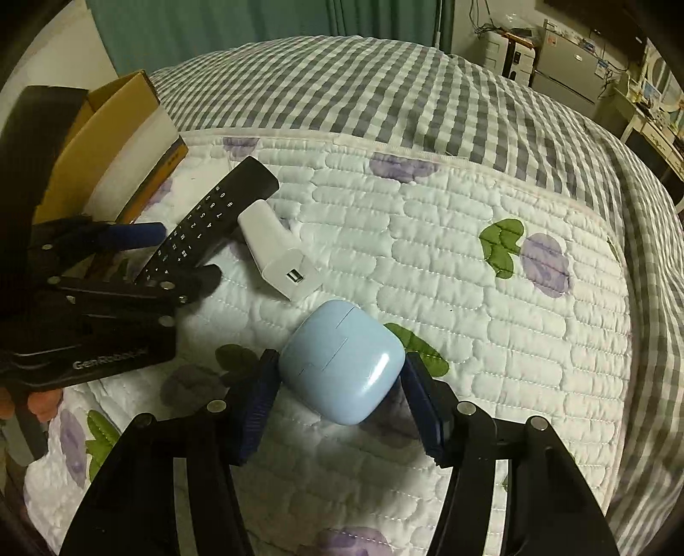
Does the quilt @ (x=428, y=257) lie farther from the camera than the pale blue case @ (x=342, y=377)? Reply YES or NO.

YES

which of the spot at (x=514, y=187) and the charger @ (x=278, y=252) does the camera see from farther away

spot at (x=514, y=187)

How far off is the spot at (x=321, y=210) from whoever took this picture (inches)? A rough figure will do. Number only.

7

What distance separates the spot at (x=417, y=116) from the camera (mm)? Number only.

173

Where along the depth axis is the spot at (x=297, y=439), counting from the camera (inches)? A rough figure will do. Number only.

5

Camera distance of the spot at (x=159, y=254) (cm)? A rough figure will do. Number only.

15

